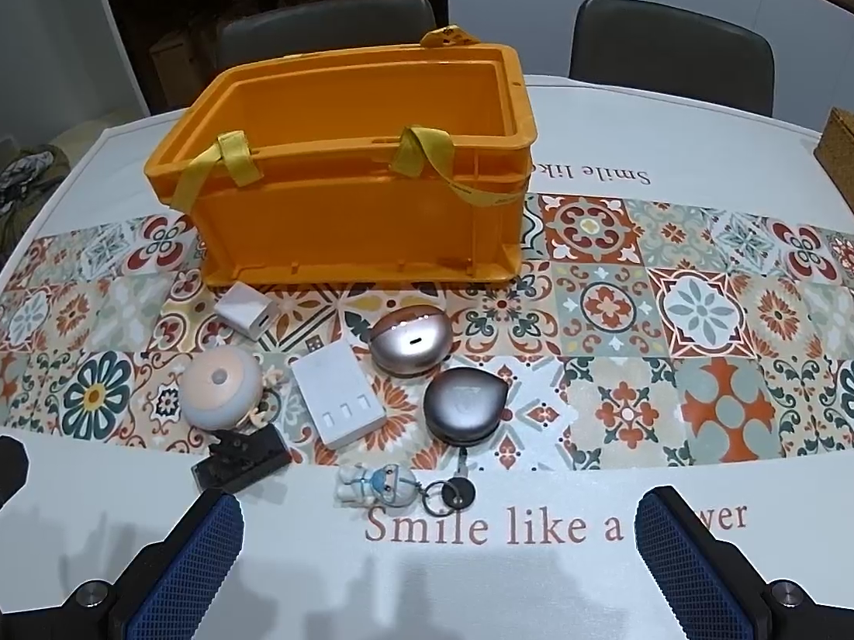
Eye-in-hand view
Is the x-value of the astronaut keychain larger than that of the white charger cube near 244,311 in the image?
Yes.
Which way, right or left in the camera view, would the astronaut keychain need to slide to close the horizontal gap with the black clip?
Left.
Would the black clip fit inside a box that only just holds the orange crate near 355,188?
Yes.
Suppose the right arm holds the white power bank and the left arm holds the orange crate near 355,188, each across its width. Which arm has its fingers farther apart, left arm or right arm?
Left arm.
